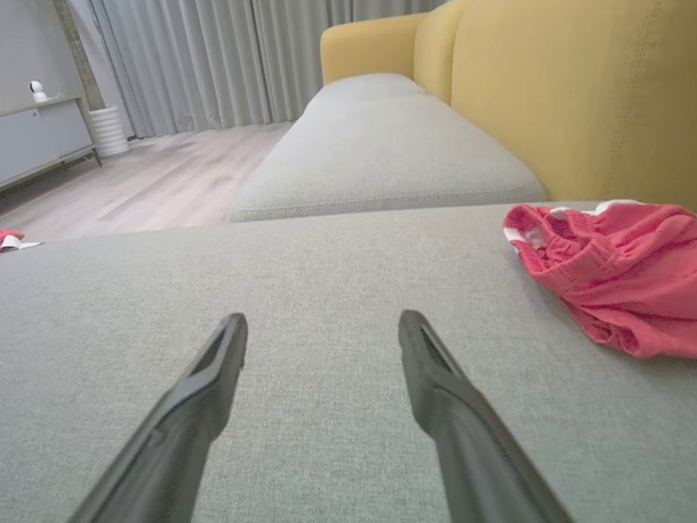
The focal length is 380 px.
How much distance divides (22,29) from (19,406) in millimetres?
3521

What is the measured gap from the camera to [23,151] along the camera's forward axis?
82.85 inches

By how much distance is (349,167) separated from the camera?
0.703 metres

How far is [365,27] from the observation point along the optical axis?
102.58 inches

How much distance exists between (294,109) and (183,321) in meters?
3.720

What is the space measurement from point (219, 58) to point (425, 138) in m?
3.407

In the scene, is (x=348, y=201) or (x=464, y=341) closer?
(x=464, y=341)

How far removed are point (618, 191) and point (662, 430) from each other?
46.9 centimetres

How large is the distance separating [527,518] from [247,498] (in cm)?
15.8

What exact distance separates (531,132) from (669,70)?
273 mm

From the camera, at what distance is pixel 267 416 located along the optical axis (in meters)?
0.206

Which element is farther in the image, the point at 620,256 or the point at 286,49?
the point at 286,49

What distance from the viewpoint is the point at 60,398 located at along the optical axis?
0.225 metres

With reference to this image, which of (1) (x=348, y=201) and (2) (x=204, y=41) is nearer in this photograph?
(1) (x=348, y=201)

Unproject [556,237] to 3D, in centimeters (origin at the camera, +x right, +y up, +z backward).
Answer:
(14.5, 1.6, -27.5)

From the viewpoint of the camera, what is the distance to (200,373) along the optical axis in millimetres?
80

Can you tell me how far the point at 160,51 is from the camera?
3.467 m

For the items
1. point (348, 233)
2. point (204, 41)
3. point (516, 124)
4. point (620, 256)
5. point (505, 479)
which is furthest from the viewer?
point (204, 41)

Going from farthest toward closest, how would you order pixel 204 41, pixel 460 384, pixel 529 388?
pixel 204 41 > pixel 529 388 > pixel 460 384

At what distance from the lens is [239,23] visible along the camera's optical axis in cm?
337.0

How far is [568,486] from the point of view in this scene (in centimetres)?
16.9

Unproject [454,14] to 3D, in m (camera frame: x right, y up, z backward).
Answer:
(0.398, 0.937, -1.523)

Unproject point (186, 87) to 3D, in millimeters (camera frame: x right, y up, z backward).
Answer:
(-1556, 1667, -3610)
